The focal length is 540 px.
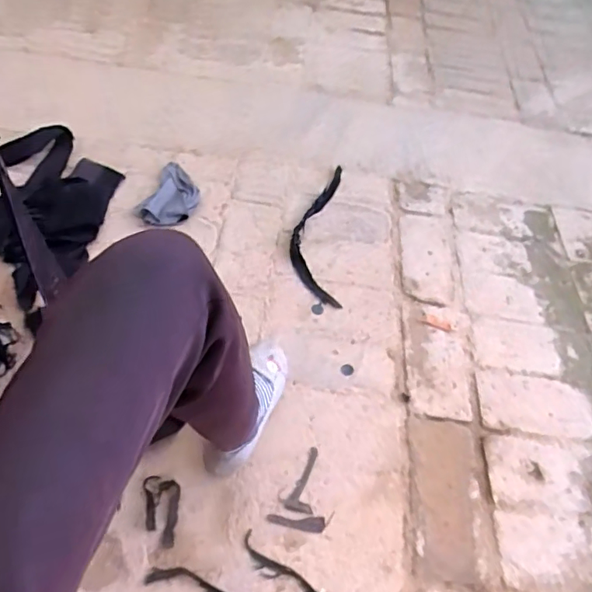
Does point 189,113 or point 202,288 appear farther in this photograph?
point 189,113

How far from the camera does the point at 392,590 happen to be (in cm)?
70.8

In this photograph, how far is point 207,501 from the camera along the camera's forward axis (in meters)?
0.757

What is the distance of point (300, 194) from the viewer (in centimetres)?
117.3

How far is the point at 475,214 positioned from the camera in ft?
3.899

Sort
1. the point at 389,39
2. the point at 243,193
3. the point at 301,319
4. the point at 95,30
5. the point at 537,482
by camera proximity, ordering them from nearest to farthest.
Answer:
1. the point at 537,482
2. the point at 301,319
3. the point at 243,193
4. the point at 95,30
5. the point at 389,39

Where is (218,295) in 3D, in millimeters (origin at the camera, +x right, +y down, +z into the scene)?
(-62, 0, 432)

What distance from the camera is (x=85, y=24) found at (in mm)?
1490

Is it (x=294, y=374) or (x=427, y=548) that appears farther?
(x=294, y=374)

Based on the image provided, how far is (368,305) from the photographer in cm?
99.7

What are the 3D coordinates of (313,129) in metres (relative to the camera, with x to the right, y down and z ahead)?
(0.043, -0.411, 1.325)

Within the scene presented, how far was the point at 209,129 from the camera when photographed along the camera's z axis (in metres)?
1.277

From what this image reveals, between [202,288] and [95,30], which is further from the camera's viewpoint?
[95,30]

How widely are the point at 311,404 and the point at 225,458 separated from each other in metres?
0.177

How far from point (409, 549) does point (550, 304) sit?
571 millimetres

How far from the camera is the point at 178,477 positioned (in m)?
0.769

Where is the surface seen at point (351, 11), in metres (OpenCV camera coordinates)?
(0.183, -0.939, 1.773)

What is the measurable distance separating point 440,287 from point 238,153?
0.554 metres

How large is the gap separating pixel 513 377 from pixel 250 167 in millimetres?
708

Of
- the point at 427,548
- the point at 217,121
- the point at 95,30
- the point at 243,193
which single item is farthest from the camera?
the point at 95,30

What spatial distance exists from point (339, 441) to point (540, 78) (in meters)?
1.346

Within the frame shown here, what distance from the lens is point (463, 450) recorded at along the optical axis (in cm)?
83.7

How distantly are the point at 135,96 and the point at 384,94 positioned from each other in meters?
0.663
